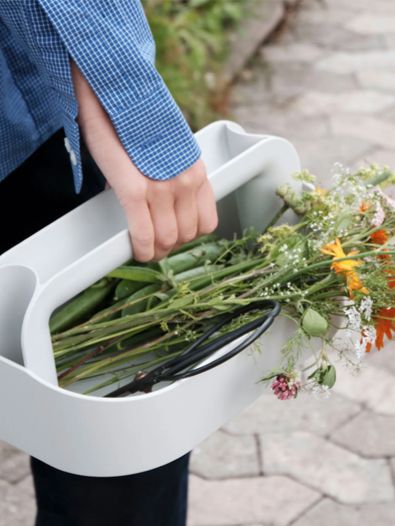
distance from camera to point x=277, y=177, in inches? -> 37.1 inches
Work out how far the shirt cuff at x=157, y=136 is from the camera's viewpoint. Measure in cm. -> 83.5 centimetres
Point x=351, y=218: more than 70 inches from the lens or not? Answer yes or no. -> no
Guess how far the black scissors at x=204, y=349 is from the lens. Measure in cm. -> 82.7 centimetres
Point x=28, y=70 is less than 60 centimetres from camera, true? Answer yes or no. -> no
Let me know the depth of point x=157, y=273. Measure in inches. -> 36.6 inches
